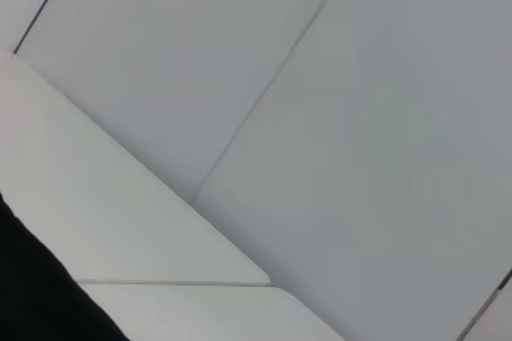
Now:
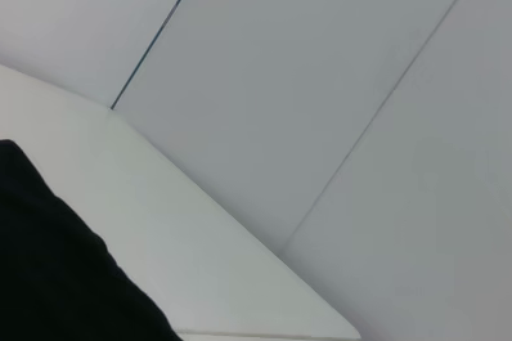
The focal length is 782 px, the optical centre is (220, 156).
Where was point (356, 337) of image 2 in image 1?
[266, 282]
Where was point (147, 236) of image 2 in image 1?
[49, 185]
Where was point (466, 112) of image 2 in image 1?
[374, 56]
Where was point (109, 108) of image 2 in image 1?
[12, 53]
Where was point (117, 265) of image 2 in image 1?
[14, 215]
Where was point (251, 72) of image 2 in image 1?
[160, 15]
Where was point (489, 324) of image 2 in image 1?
[394, 265]
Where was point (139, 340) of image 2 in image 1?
[36, 292]
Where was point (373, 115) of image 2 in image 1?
[284, 59]
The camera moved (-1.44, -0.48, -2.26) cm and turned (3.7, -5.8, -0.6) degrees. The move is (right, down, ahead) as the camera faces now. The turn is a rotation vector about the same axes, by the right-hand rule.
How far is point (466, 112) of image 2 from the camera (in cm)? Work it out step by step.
In image 1: (374, 56)
Lens distortion: small
Corrected for the turn = (374, 56) rotated by (-3.7, 5.8, 0.6) degrees = (458, 107)
Shift in x = 458 - 466 = -8 px, too small to triangulate
Estimated depth ≈ 95.9 cm
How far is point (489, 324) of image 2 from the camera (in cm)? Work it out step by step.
In image 1: (394, 265)
Lens distortion: small
Corrected for the turn = (394, 265) rotated by (-3.7, 5.8, 0.6) degrees = (480, 323)
Shift in x = 480 - 489 = -9 px, too small to triangulate
Estimated depth ≈ 91.3 cm
